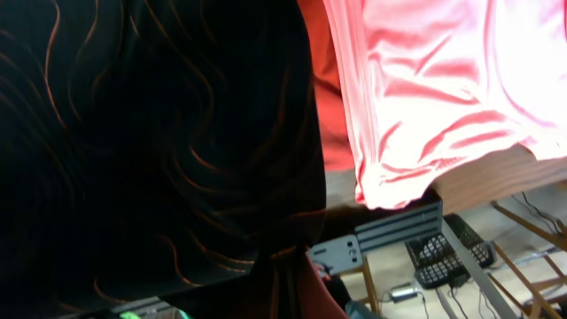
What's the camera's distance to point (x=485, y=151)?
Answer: 0.287 m
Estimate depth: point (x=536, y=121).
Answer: 0.271 m
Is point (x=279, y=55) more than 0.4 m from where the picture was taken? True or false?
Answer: false
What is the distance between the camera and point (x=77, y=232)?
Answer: 0.237 m
